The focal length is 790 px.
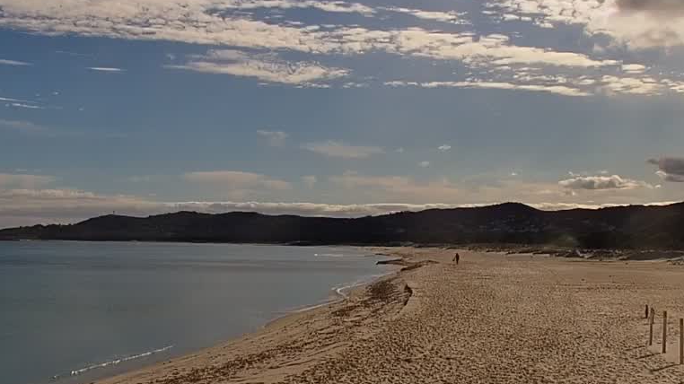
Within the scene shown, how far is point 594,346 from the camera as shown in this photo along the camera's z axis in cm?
1971

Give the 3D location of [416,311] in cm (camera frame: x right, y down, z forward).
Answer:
(271, 437, 2888)

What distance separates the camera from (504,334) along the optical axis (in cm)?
2198

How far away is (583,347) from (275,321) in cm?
1681

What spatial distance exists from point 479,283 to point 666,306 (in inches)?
600

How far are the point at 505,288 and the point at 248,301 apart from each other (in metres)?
14.4

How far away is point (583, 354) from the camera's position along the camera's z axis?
18439 millimetres

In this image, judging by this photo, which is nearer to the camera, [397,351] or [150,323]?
[397,351]

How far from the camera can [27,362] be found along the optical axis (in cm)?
2489

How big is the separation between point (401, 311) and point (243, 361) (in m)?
9.77

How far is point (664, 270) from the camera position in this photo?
187 feet

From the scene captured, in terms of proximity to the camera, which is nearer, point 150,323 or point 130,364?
point 130,364

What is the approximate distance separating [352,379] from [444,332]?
7.19 metres

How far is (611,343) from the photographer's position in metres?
20.4

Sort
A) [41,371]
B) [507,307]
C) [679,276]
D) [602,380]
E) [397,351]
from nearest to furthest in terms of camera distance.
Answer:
[602,380] < [397,351] < [41,371] < [507,307] < [679,276]

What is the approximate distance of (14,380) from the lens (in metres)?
21.8

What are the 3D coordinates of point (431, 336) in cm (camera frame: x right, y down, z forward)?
(247, 397, 2184)

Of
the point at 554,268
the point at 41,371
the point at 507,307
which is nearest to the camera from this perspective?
the point at 41,371

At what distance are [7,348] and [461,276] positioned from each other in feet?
103

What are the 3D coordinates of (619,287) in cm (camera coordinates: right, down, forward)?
(1418, 488, 4015)

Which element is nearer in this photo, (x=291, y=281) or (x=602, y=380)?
(x=602, y=380)

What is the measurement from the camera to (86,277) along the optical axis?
232 ft

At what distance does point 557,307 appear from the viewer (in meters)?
29.9
